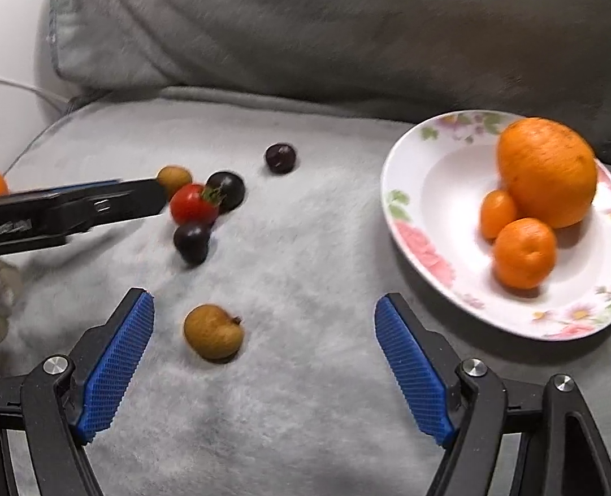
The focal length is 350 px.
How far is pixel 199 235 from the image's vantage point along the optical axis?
0.204 meters

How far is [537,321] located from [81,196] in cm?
21.5

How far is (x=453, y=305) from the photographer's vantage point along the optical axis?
17.5 centimetres

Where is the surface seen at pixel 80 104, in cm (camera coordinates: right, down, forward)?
(-31.2, -19.5, 38.2)

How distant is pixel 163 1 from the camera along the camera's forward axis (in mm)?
253

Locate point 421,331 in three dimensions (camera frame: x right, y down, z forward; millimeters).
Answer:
(35, 25, 98)

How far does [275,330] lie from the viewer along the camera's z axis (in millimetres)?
179

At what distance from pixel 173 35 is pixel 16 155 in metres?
0.287

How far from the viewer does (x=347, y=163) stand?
0.830ft

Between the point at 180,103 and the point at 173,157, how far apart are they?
4.20 inches

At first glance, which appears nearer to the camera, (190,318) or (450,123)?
(190,318)

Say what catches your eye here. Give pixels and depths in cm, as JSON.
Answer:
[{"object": "flowered plate", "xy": [429, 243], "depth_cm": 17.8}]

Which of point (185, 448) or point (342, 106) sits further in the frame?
point (342, 106)

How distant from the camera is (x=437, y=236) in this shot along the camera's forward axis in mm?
189

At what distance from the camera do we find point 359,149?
260mm

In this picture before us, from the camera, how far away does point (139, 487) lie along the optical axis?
12.4cm

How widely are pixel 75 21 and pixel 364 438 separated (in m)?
0.505
